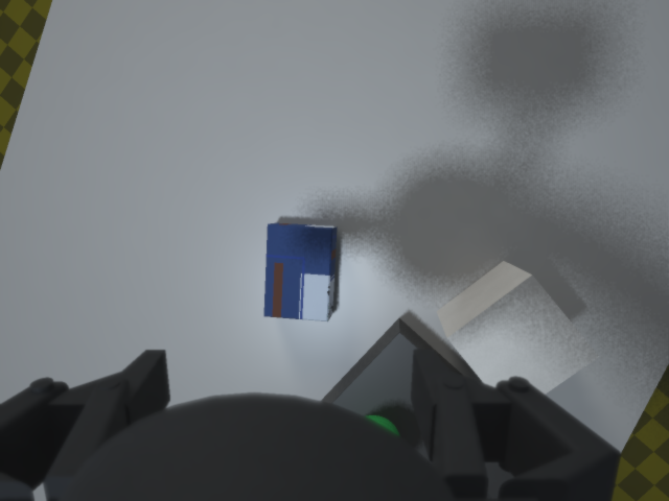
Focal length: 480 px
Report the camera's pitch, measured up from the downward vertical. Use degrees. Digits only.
9

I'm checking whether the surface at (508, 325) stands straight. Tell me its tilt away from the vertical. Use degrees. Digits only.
90

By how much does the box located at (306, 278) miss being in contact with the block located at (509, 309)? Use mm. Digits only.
65

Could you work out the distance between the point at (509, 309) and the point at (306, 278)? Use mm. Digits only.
114

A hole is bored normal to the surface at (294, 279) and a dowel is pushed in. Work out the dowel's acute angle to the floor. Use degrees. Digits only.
90

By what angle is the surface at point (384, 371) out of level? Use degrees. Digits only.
0

